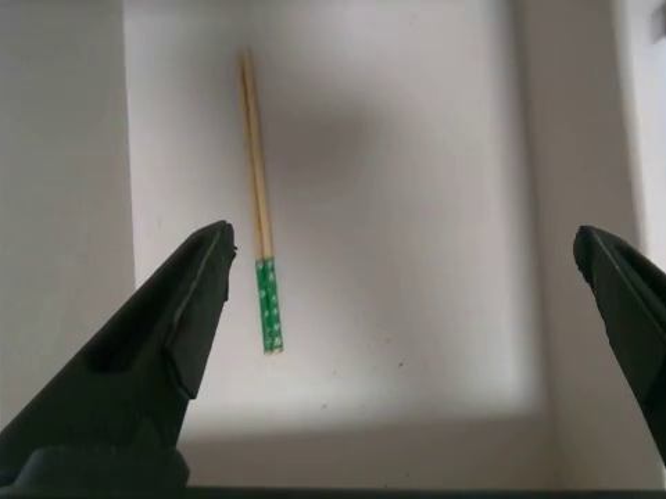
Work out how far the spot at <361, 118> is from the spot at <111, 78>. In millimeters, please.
I'd say 189 mm.
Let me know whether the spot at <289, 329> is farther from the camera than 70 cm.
No.
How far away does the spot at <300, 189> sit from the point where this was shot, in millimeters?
The spot at <300, 189> sits about 360 mm away.
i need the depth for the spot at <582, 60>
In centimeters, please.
25.5 cm from the camera.
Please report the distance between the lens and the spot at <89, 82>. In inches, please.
12.7 in, roughly.
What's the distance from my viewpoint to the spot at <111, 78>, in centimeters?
Roughly 35.2 cm.
